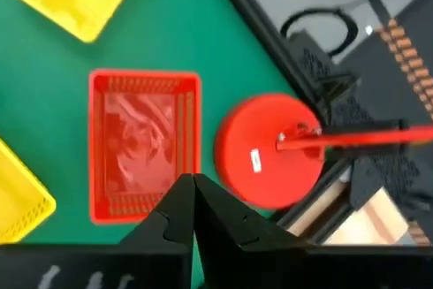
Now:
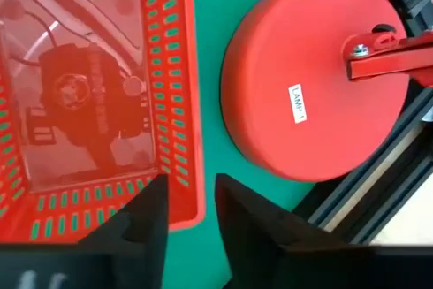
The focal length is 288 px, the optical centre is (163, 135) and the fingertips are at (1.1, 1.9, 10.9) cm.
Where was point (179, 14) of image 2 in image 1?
[193, 108]
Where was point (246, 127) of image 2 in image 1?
[227, 172]
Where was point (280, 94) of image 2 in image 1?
[246, 155]
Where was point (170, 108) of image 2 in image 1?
[186, 156]
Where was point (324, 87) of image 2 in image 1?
[271, 153]
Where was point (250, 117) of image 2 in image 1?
[228, 167]
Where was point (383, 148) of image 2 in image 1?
[315, 192]
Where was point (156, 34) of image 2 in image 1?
[181, 117]
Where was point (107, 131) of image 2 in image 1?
[150, 167]
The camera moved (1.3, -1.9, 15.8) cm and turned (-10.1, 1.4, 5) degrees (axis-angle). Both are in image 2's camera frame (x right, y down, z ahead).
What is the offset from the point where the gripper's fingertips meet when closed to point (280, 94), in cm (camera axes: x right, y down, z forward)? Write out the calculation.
Same point in image 1: (246, 155)
Lens distortion: small
Without the rotation = (246, 155) rotated by (10.1, -1.4, -5) degrees = (238, 97)
Shift in x = 238 - 280 = -42 px
Pixels from centre = 238 - 163 = 75 px
Depth = (focal length * move right - pixels from centre * move ahead) / shift = (288 * 1.3 - 75 * 15.8) / (-42) = (374.4 - 1185) / (-42) = -810.6 / (-42) = 19.3 cm
Right of the camera = (x - centre x) * depth / focal length = (280 - 163) * 19.3 / 288 = 7.8 cm
Down from the camera = (y - centre y) * depth / focal length = (94 - 135) * 19.3 / 288 = -2.7 cm
From the fingertips = (right, down, depth) - fingertips = (7.8, -2.7, 19.3) - (1.1, 1.9, 10.9) = (6.7, -4.6, 8.4) cm
Is that point where the fingertips would close? no
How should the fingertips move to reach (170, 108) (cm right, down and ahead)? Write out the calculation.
Same point in image 1: (186, 156)
Lens distortion: small
Without the rotation = (186, 156) rotated by (10.1, -1.4, -5) degrees = (179, 103)
Shift in x = 179 - 170 = 9 px, too small to triangulate
Estimated depth: about 16.5 cm
Right of the camera = (x - centre x) * depth / focal length = (170 - 163) * 16.5 / 288 = 0.4 cm
Down from the camera = (y - centre y) * depth / focal length = (108 - 135) * 16.5 / 288 = -1.5 cm
From the fingertips = (right, down, depth) - fingertips = (0.4, -1.5, 16.5) - (1.1, 1.9, 10.9) = (-0.7, -3.4, 5.6) cm
Is that point where the fingertips would close? no
